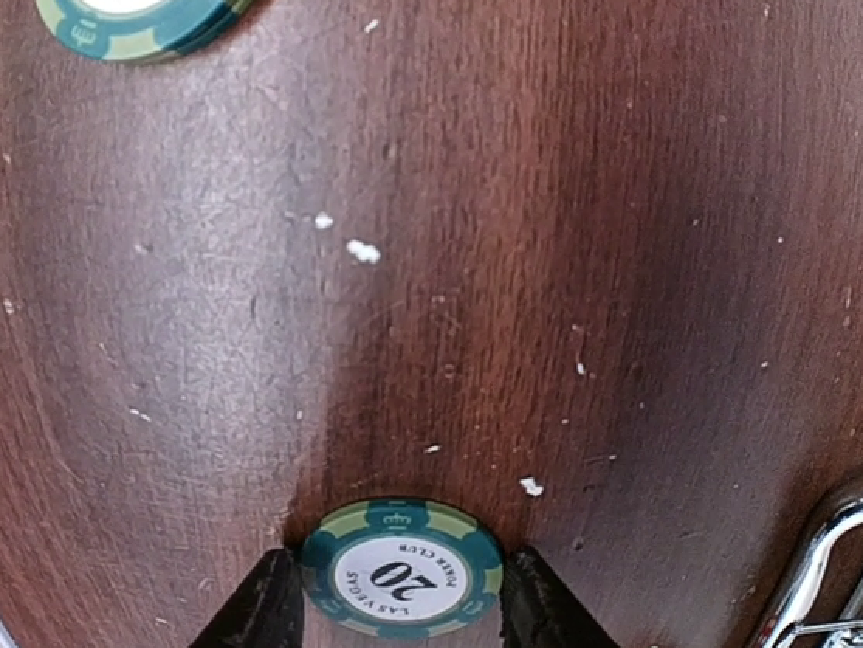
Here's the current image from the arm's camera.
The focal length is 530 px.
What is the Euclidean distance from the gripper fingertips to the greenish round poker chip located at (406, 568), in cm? 0.4 centimeters
